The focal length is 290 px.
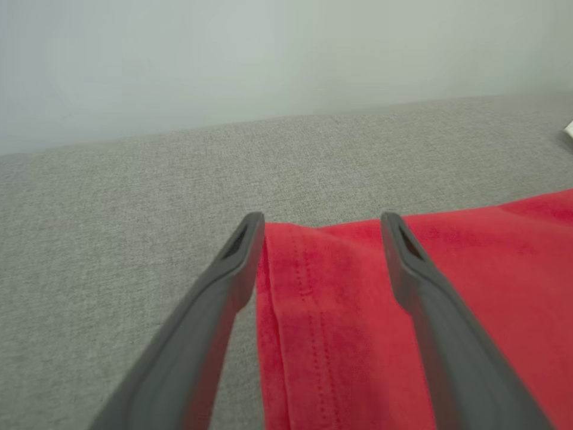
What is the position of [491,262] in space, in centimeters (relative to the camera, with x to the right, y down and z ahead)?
(9.3, 2.2, 12.5)

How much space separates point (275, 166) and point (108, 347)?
0.119 metres

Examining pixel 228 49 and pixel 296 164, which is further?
pixel 228 49

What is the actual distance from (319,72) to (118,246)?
303mm

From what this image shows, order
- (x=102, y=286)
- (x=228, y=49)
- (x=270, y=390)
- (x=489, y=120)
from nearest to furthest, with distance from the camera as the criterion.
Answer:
(x=270, y=390)
(x=102, y=286)
(x=489, y=120)
(x=228, y=49)

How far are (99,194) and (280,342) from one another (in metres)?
0.127

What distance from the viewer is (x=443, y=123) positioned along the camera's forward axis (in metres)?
0.214

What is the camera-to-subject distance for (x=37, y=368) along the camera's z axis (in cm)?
10.9

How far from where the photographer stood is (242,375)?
107 mm

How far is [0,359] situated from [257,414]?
0.316 feet

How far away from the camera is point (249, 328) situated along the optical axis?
0.117 meters

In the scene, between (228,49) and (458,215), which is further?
(228,49)

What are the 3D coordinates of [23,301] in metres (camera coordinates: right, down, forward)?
(-0.107, 0.035, 0.125)

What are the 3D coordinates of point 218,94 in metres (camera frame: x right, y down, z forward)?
(-0.076, -0.138, 0.335)

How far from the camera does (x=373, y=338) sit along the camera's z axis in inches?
4.37

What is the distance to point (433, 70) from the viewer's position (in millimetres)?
373

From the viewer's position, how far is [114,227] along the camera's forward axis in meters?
0.149

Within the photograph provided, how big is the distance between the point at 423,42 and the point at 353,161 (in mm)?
276

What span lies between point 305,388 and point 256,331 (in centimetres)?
2.8

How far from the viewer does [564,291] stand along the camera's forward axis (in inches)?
4.44

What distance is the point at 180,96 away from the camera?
325mm

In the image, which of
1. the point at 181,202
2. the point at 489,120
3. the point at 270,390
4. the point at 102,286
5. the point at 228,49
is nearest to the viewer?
the point at 270,390
